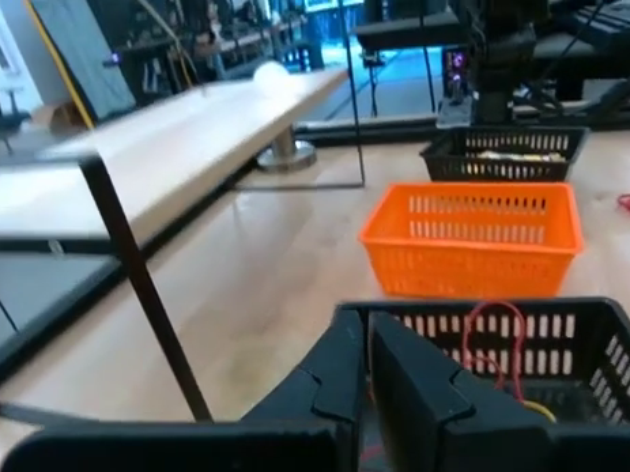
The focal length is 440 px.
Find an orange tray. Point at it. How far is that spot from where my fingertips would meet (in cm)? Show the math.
Where the fingertips would meet: pixel (361, 326), depth ≈ 11.0 cm
Orange tray: pixel (490, 231), depth ≈ 40.0 cm
Ahead = object depth − fingertip depth = 40.0 − 11.0 = 29.0 cm
Right of the fingertips ≈ 14.5 cm
Down from the fingertips ≈ -3.5 cm
Straight-line distance = √(ahead² + right² + down²) = √(29.0² + 14.5² + (-3.5)²) = 32.6 cm
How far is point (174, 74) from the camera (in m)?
3.882
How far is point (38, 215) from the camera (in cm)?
22.5
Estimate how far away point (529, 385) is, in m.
0.261
